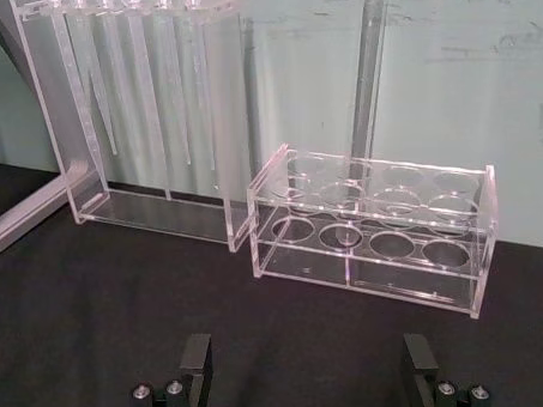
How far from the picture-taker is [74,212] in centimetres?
41.0

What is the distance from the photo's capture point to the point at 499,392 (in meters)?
0.251

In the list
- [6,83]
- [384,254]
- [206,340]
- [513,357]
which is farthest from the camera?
[6,83]

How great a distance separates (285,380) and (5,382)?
16.1 cm

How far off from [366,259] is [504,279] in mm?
97

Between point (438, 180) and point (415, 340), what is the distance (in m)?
0.214

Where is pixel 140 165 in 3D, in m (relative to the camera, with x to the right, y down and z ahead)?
(-0.124, -0.036, 0.454)

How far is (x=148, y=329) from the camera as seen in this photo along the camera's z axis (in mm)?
303

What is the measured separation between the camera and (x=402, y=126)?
345mm

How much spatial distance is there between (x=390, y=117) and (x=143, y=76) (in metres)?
0.204

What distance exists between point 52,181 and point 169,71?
0.558 feet

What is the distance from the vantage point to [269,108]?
37.6 cm

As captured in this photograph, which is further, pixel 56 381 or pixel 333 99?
pixel 333 99

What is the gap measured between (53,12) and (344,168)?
0.237 metres

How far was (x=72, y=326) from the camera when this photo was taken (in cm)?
30.8

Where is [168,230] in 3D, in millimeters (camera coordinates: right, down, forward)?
(-85, 22, 394)

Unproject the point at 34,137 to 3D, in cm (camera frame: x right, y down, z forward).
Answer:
(-24.6, -6.9, 49.3)

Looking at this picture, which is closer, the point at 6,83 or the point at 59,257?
the point at 59,257

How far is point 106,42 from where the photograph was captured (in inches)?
15.14

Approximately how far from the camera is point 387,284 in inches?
12.73

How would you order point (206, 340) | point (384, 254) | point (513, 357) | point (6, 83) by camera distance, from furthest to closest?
point (6, 83) → point (384, 254) → point (513, 357) → point (206, 340)

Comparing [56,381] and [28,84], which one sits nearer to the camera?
[56,381]

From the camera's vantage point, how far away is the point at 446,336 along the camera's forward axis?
0.936 feet
